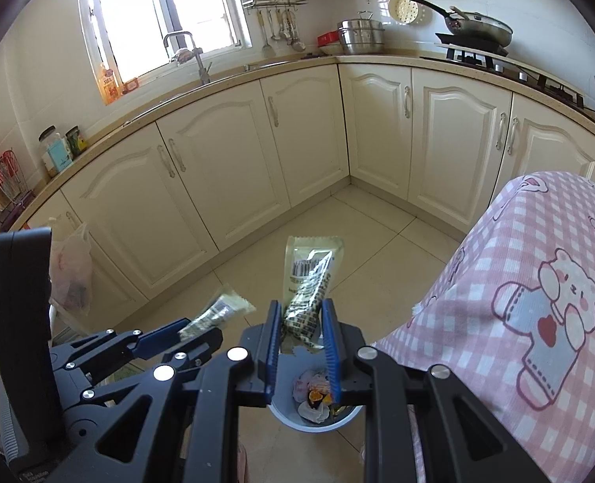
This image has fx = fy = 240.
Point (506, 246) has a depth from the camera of 5 in.
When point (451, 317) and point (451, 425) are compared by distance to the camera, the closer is point (451, 425).
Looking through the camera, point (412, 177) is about 40 in away.
